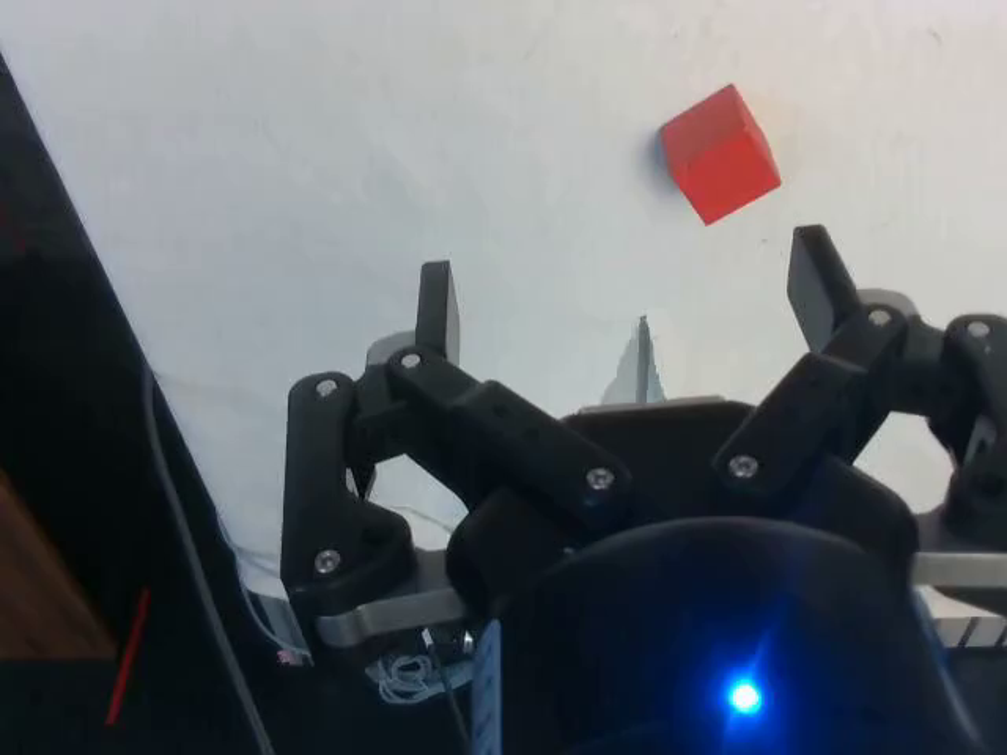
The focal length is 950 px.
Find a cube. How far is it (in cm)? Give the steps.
Pixel: (719, 153)
Edges: (687, 110), (743, 205)
Apparent size = sqrt((743 - 687)^2 + (205 - 110)^2) = 110 px
True size ≈ 6.7 cm
Depth = focal length * true size / apparent size = 950 * 6.7 / 110 = 57.9 cm
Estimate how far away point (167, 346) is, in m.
0.734
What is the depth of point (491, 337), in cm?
72.2
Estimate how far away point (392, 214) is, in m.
0.641
